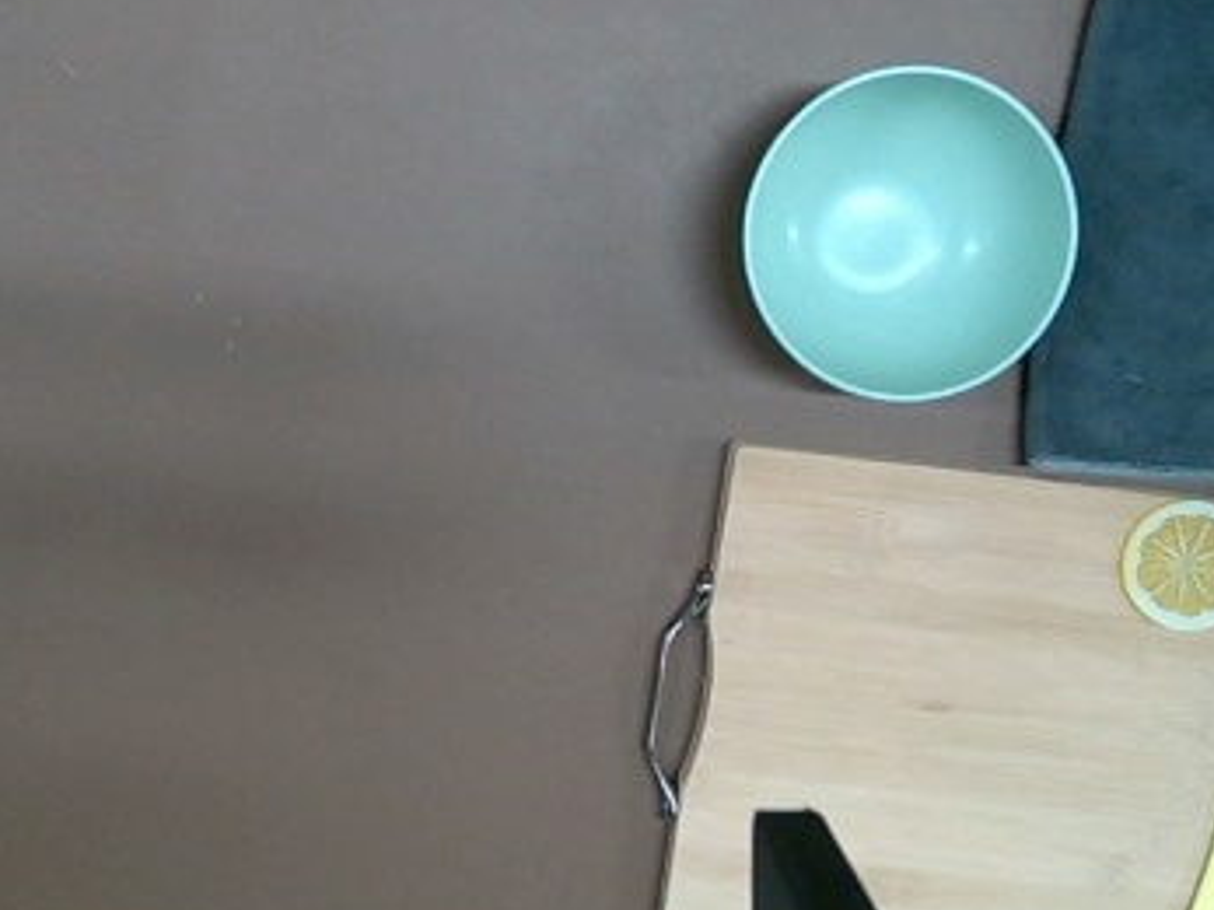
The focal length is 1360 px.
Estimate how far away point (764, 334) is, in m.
0.595
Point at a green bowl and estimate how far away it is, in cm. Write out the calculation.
Location: (911, 229)
Endpoints: (743, 234), (1079, 234)
Span in the image = 1079 - 743 = 336 px
True span ≈ 13.3 cm
Distance from the camera = focal length × true span / span in the image = 1360 × 13.3 / 336 = 53.8 cm
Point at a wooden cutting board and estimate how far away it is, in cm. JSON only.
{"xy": [1002, 684], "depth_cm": 60.0}
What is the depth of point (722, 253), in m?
0.591
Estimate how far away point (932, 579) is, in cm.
59.6
